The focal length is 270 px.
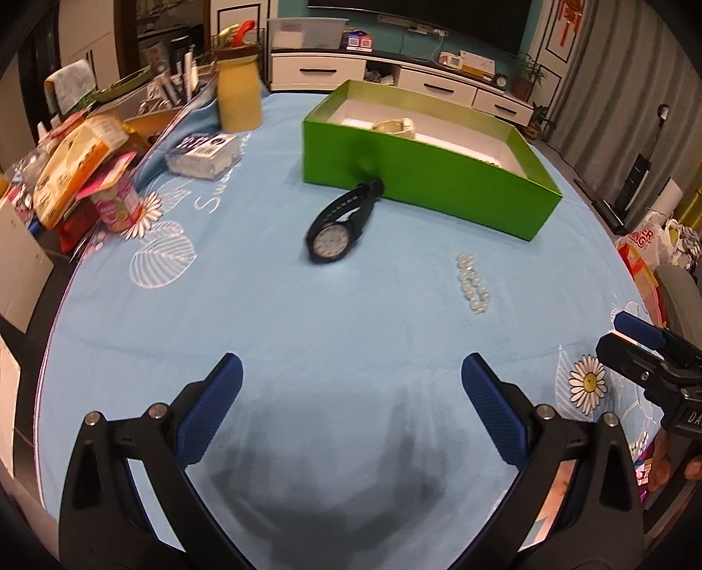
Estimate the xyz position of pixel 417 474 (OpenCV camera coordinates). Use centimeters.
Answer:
(4.1, 12.1, 12.9)

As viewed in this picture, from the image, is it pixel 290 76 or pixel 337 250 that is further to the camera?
pixel 290 76

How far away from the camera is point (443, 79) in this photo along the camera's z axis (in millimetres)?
1415

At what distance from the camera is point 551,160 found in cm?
170.1

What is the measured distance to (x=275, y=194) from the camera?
0.259 metres

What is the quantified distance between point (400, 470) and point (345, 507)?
41mm

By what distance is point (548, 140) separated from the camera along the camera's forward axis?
193.4 centimetres

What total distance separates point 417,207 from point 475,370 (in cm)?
20.7

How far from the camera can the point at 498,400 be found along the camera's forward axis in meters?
0.075

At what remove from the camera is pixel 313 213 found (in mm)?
247

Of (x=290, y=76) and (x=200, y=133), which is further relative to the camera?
(x=290, y=76)

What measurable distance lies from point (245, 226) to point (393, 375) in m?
0.177

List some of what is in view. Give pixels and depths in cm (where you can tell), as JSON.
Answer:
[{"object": "yellow bottle", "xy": [239, 99], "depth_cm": 30.2}, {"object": "black wristwatch", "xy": [336, 237], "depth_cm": 20.5}, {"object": "white packet", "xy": [202, 151], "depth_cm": 24.8}, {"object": "clear bead bracelet", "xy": [472, 283]}]

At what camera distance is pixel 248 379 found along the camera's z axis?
154 mm

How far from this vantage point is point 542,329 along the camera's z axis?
199 millimetres

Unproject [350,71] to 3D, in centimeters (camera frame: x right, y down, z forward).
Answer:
(-0.4, -132.9, 136.2)

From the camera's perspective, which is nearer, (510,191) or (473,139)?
(510,191)
